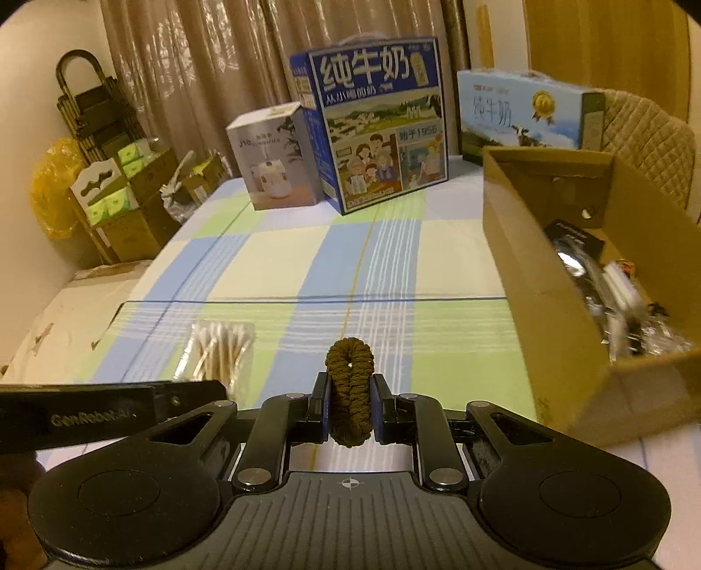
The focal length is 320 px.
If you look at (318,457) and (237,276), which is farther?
(237,276)

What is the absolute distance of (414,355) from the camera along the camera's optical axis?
32.2 cm

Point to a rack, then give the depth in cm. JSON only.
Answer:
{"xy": [101, 145], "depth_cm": 129.2}

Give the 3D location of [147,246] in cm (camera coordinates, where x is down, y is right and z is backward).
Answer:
(-23.6, -82.9, -115.6)

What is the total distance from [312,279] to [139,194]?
1.050 m

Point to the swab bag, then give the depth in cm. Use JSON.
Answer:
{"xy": [219, 351], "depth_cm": 19.3}

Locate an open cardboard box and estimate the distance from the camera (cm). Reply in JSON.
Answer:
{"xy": [548, 281], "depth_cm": 20.8}

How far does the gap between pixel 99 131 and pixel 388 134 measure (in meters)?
1.826

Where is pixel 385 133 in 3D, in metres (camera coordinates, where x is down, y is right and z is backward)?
(-0.275, 0.060, -0.478)

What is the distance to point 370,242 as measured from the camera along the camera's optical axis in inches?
18.78

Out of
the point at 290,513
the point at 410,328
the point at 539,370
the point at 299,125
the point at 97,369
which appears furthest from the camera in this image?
the point at 299,125

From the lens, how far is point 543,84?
0.379 m

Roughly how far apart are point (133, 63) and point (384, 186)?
193.3 cm

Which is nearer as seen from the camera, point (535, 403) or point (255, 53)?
point (535, 403)

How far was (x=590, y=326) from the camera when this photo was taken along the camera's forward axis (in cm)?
14.6

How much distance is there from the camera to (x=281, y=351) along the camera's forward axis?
357 millimetres

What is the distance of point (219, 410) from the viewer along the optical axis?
0.084 meters

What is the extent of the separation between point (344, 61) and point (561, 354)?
0.456 meters

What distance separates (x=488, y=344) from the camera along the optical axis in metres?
0.312

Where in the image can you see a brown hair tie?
[349,377]

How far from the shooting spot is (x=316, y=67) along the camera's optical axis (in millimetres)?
375
